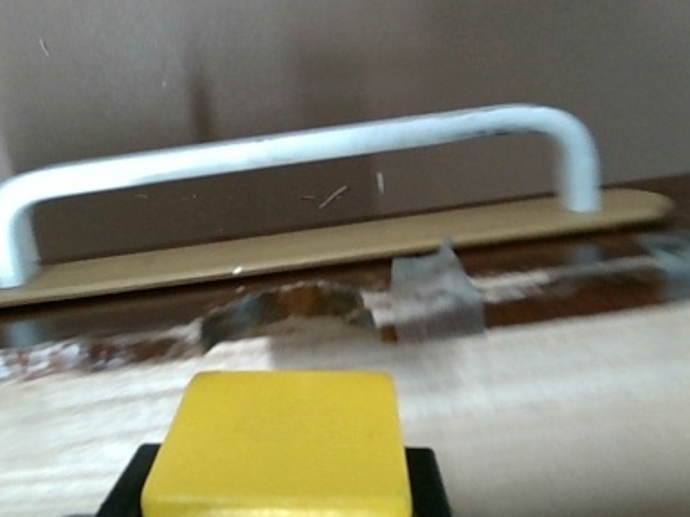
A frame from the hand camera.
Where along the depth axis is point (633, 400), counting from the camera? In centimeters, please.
about 24.5 cm
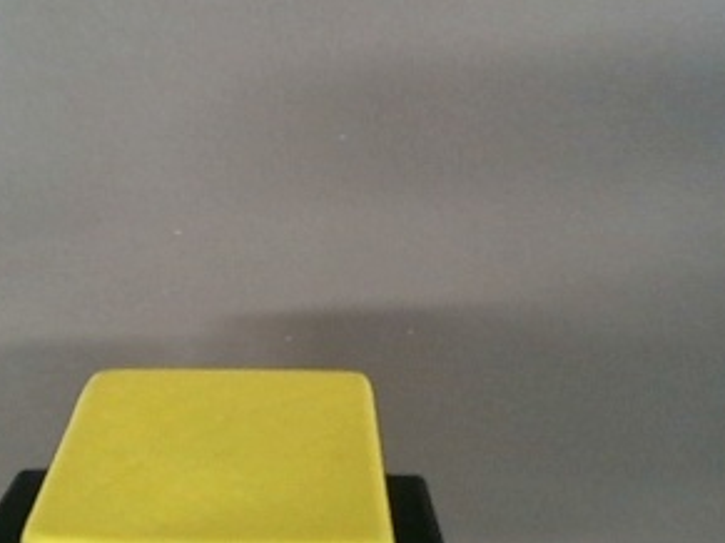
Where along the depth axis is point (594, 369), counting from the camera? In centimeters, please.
about 23.7 cm
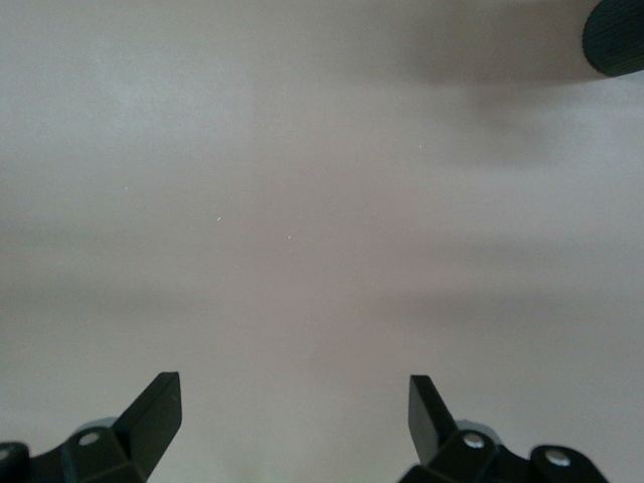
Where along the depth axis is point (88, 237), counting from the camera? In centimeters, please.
about 53.8 cm
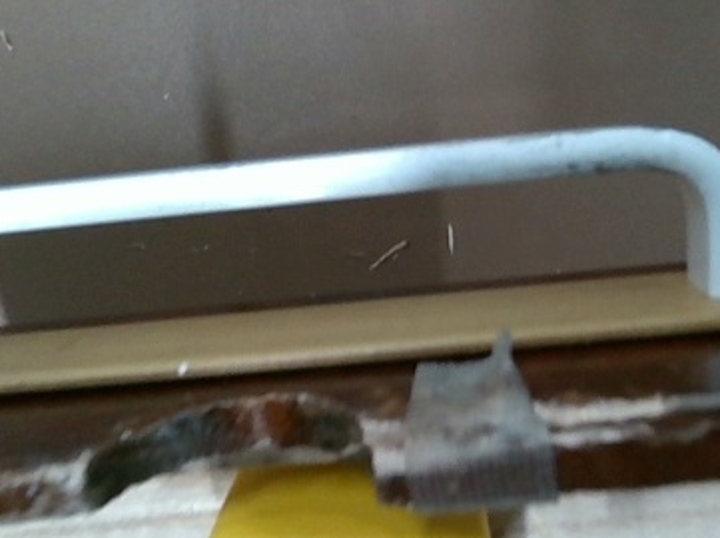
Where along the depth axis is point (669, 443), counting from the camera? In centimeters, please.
about 10.0 cm
